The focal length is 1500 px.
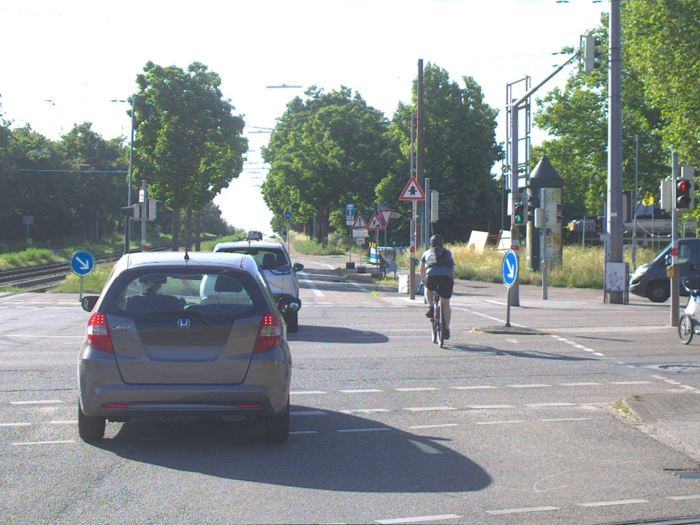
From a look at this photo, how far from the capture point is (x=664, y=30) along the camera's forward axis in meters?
58.7

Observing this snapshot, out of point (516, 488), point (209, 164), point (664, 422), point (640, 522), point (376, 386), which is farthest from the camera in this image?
point (209, 164)

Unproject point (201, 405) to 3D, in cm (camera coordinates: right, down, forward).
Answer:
(-108, 103, 1091)

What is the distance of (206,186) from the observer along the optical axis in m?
67.0

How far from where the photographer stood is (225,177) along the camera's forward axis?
75.0 meters

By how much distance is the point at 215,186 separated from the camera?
74.7 metres

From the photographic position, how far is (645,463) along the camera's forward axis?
1166 centimetres

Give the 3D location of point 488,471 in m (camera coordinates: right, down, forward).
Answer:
(1.01, 1.53, 11.04)

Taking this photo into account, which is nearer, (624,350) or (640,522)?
(640,522)

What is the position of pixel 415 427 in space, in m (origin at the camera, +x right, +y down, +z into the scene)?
(0.59, 1.49, 13.63)

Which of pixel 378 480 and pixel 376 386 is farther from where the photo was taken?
pixel 376 386

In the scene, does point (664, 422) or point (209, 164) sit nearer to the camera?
point (664, 422)

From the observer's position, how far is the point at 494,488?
1027 centimetres

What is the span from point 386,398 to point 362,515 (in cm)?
687

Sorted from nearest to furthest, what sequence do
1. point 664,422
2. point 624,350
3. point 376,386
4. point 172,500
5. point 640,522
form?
point 640,522
point 172,500
point 664,422
point 376,386
point 624,350

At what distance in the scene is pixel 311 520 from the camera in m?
8.95

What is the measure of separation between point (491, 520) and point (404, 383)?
882 cm

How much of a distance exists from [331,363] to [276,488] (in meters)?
10.4

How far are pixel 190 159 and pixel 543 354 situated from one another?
41639 millimetres

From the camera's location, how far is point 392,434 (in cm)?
1313

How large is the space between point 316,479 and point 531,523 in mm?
2128

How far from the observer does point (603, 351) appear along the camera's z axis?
2313 cm

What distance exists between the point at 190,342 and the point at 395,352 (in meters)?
11.7
